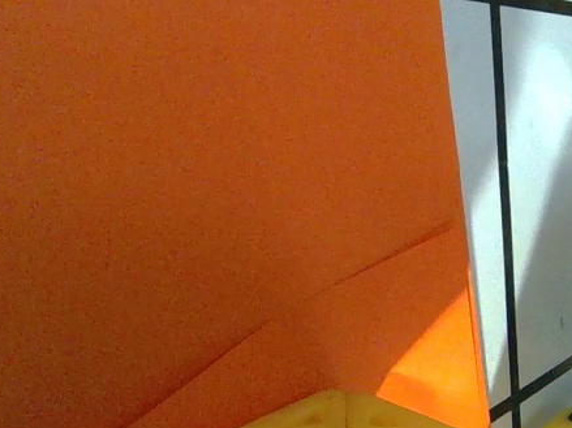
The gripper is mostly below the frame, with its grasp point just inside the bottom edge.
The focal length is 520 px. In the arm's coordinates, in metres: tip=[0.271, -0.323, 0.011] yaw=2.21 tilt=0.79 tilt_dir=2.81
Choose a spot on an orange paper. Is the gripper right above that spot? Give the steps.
Orange paper: at (179, 151)
Where the gripper would land: (337, 418)
Error right in the image ≈ -0.030 m
Error up in the image ≈ 0.047 m
Image right, in the arm's axes = (cos(yaw), sin(yaw)) = (cos(2.21), sin(2.21)) = (-0.597, 0.803)
Image up, in the arm's axes = (-sin(yaw), cos(yaw)) = (-0.803, -0.597)
Move = error right × image right + error up × image up = -0.030 × (-0.597, 0.803) + 0.047 × (-0.803, -0.597) = (-0.020, -0.052) m
Target = tip + move = (0.271, -0.323) + (-0.020, -0.052) = (0.251, -0.375) m
Distance to move = √((-0.020)² + (-0.052)²) = 0.056 m
Lined up (within 0.02 m)? 0.056 ≥ 0.02, so no
